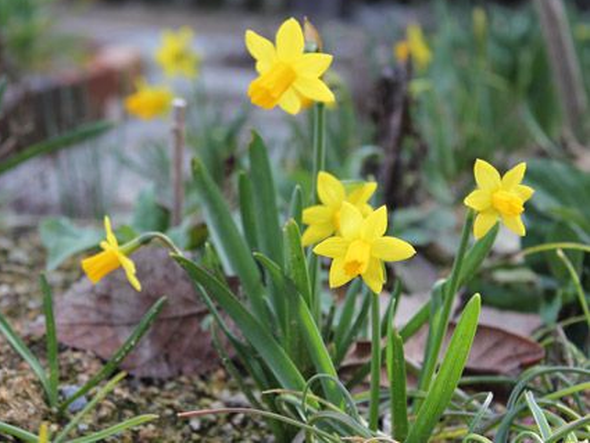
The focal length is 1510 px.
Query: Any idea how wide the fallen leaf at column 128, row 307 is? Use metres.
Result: 0.102
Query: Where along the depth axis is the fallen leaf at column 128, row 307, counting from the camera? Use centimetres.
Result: 97.8
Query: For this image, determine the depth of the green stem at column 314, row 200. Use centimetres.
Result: 90.1
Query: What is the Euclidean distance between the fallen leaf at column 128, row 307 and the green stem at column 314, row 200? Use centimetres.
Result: 15.6
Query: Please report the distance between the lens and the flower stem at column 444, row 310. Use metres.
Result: 0.839
